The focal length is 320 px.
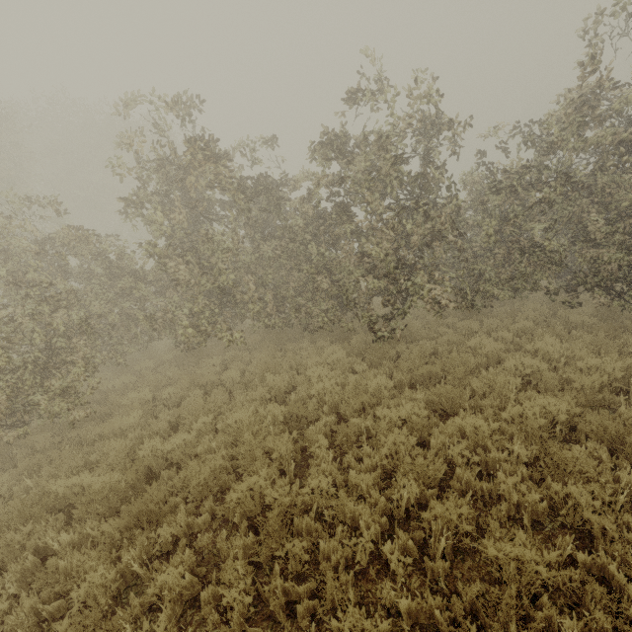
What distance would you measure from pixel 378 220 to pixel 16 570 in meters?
9.10

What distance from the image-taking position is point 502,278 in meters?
8.66

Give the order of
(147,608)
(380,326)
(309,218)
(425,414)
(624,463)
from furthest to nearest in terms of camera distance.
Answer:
(380,326) → (309,218) → (425,414) → (624,463) → (147,608)

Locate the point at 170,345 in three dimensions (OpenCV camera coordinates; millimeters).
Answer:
(-5801, 1160, 12586)

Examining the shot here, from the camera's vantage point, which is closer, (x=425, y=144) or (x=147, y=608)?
(x=147, y=608)

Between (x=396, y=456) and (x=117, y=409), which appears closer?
(x=396, y=456)

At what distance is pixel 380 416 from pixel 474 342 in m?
3.60

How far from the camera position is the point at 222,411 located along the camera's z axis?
24.3 ft

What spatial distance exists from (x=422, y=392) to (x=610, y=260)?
524 cm

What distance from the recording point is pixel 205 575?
409 cm

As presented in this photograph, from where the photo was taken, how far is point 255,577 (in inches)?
143

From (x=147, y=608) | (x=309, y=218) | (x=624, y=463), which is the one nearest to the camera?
(x=147, y=608)

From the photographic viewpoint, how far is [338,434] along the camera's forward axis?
5.95 meters

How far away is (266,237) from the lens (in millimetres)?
9898

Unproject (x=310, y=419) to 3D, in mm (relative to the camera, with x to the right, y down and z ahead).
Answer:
(-116, 2211, 6770)

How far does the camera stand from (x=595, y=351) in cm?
720

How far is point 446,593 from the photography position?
348 centimetres

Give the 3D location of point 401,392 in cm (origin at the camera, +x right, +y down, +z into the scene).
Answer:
(197, 177, 730)

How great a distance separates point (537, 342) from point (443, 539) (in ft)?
18.2

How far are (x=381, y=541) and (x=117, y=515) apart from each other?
427 cm

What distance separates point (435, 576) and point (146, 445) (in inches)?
197

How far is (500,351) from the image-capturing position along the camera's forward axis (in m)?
7.70
